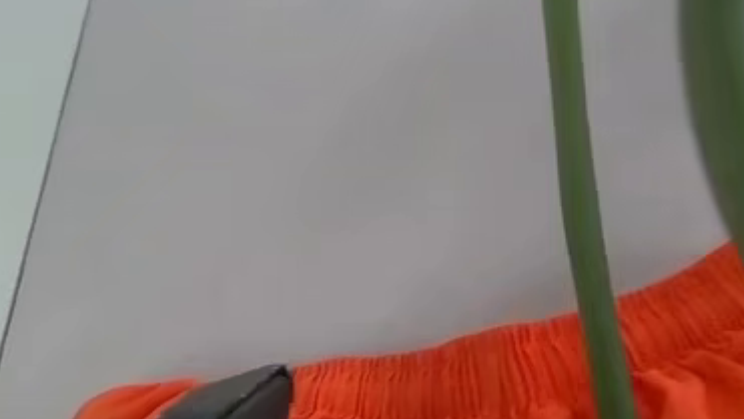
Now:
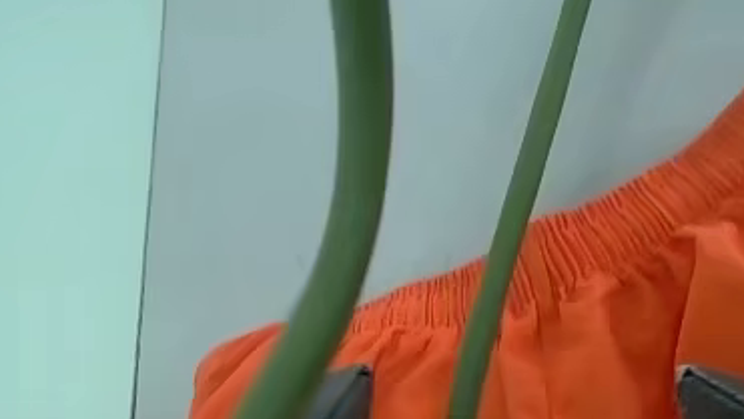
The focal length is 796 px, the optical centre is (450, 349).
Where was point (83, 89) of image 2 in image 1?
out of view
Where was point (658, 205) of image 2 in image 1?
[626, 339]
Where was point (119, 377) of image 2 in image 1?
out of view
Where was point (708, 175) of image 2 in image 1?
[682, 319]
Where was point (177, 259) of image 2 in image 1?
[74, 255]
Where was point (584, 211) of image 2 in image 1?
[548, 326]
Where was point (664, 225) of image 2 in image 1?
[629, 364]
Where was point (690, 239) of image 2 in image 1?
[657, 387]
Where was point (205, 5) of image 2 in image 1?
out of view
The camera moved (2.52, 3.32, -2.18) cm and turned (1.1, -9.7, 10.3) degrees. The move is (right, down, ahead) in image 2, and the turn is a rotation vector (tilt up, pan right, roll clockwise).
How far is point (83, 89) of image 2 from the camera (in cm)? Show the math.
In image 1: out of view, so can't triangulate
Depth ≈ 45.1 cm
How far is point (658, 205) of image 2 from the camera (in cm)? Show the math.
In image 1: (626, 339)
Lens distortion: small
Corrected for the turn = (626, 339) rotated by (-1.1, 9.7, -10.3) degrees = (770, 309)
Disparity in x = 770 − 658 = 112 px
Pixels from centre = 770 − 450 = 320 px
Depth = (focal length × move right − pixels from centre × move ahead) / disparity = (796 × 2.52 − 320 × (-2.18)) / 112 = (2005.92 − (-697.6)) / 112 = 2703.52 / 112 = 24.1 cm
